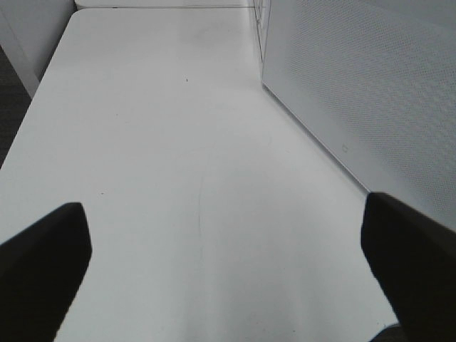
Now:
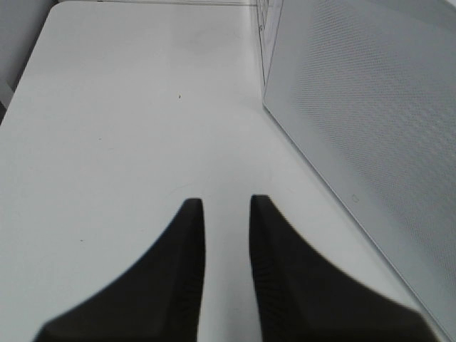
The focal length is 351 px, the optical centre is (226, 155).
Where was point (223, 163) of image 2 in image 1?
[227, 131]
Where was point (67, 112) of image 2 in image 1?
[87, 95]
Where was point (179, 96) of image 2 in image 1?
[186, 80]
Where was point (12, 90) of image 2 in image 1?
[38, 80]
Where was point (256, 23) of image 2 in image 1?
[254, 20]
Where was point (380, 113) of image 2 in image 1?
[358, 58]
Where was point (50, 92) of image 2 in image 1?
[72, 80]
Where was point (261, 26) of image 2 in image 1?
[258, 19]
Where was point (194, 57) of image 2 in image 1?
[199, 49]
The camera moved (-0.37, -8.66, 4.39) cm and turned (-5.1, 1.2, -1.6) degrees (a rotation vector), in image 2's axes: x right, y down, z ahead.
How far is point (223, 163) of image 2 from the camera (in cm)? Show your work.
Match in image 1: (227, 131)
Lens distortion: small
With the camera's turn undone = (227, 131) rotated by (5.1, -1.2, 1.6) degrees = (221, 99)
Shift in y = 99 - 163 = -64 px
Pixels from centre = 99 - 155 = -56 px
Depth = (focal length * move down - pixels from centre * move ahead) / shift = (351 * (-8.66) - (-56) * 4.39) / (-64) = (-3039.66 - (-245.84)) / (-64) = -2793.82 / (-64) = 43.7 cm
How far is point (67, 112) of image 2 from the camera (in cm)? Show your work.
Match in image 1: (87, 95)
Lens distortion: small
With the camera's turn undone = (87, 95) rotated by (5.1, -1.2, 1.6) degrees = (78, 57)
Shift in y = 57 - 112 = -55 px
Pixels from centre = 57 - 155 = -98 px
Depth = (focal length * move down - pixels from centre * move ahead) / shift = (351 * (-8.66) - (-98) * 4.39) / (-55) = (-3039.66 - (-430.22)) / (-55) = -2609.44 / (-55) = 47.4 cm
